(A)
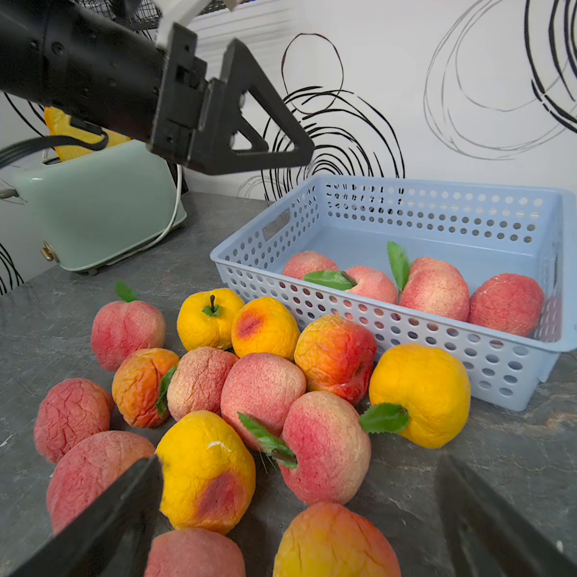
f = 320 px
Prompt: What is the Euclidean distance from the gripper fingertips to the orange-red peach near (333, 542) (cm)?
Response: 9.7 centimetres from the fingertips.

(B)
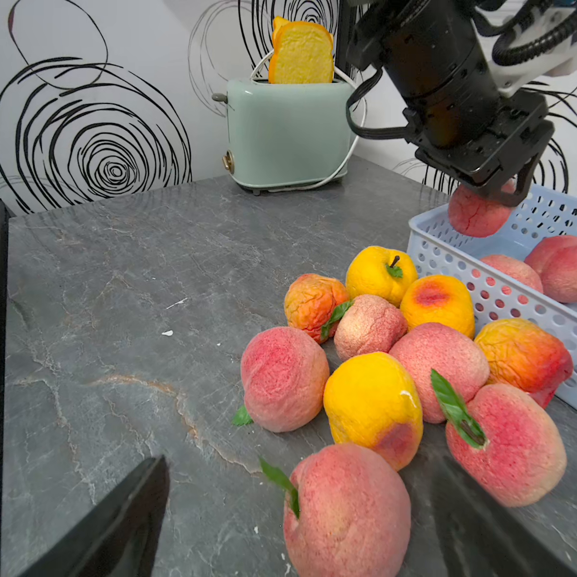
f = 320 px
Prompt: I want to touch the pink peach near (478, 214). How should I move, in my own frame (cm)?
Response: Move 17.9 centimetres right, 0.4 centimetres up and 26.0 centimetres forward.

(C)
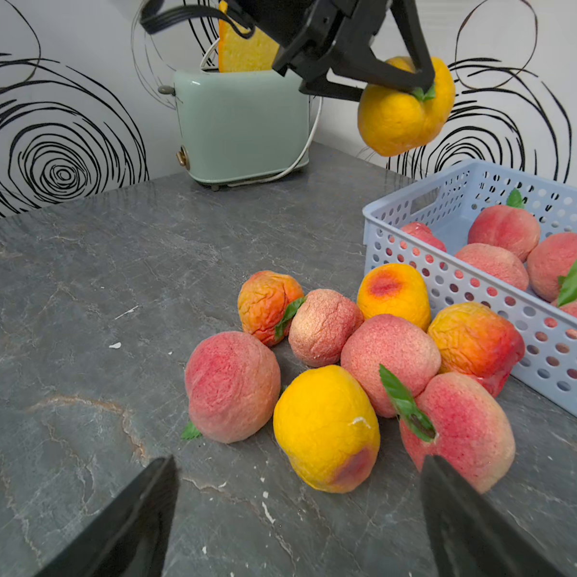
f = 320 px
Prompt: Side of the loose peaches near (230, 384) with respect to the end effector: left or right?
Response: Easy: left.

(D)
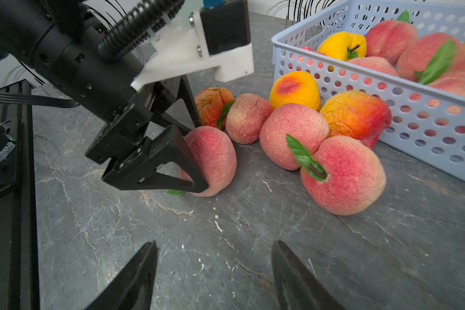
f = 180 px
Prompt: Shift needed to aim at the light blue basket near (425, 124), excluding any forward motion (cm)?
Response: It needs 22.4 centimetres right and 1.9 centimetres up.

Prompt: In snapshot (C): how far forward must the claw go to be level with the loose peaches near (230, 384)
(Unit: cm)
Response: It's 9.5 centimetres.

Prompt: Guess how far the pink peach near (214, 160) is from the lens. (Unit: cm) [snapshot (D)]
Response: 18.4 centimetres.

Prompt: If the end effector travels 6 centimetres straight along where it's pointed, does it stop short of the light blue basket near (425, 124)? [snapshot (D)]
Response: yes

